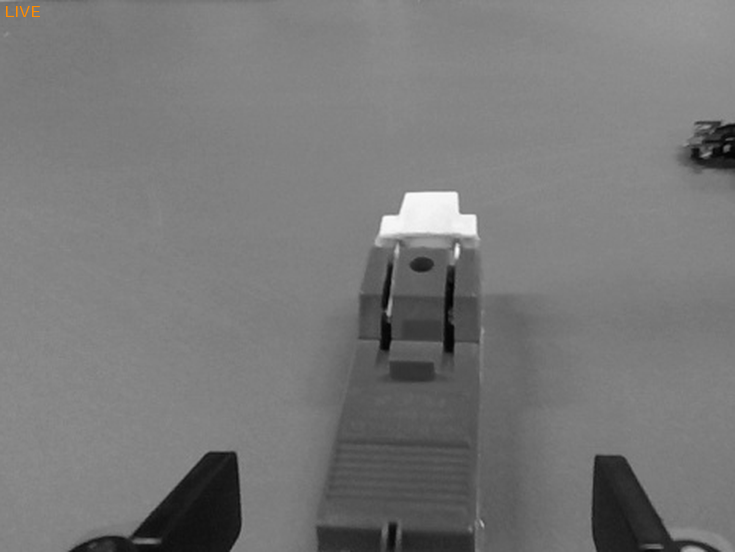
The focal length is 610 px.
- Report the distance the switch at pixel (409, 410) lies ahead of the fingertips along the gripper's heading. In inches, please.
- roughly 1.0 inches
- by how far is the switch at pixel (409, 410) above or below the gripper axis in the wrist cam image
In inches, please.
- 0.5 inches up
